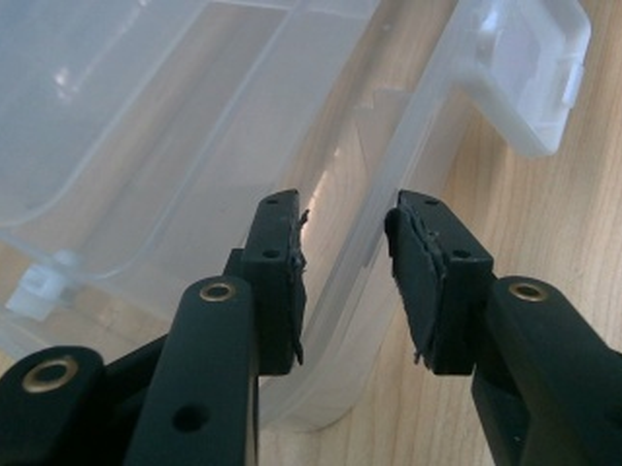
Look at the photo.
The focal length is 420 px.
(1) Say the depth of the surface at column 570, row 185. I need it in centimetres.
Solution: 19.4 cm
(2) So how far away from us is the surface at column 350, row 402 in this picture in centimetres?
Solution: 17.2 cm
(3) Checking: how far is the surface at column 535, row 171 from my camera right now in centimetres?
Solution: 20.1 cm
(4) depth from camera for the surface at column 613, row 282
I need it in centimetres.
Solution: 17.1 cm
